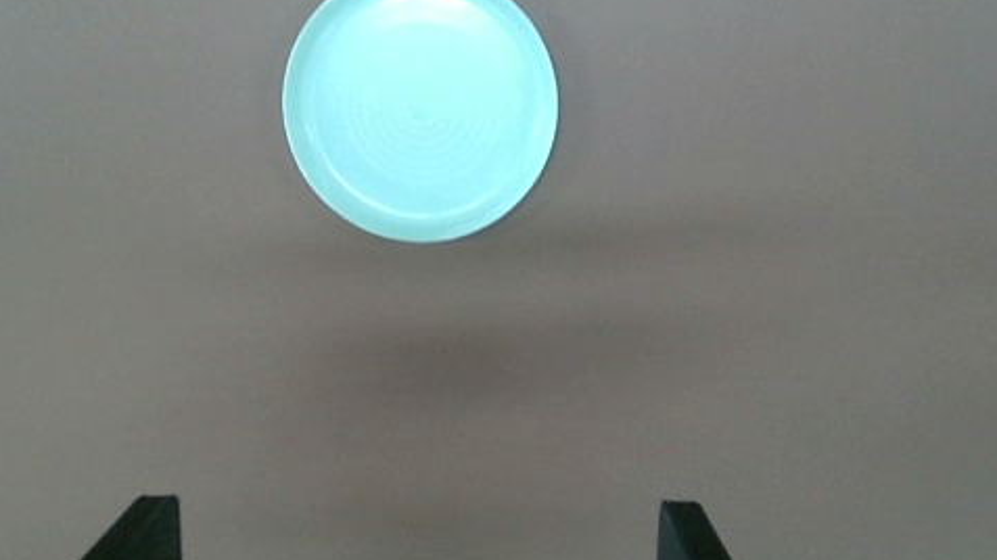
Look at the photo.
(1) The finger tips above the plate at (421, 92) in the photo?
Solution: no
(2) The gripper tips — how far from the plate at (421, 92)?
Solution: 418 millimeters
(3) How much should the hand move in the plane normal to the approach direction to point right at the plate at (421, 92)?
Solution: 26 millimeters to the left and 109 millimeters up
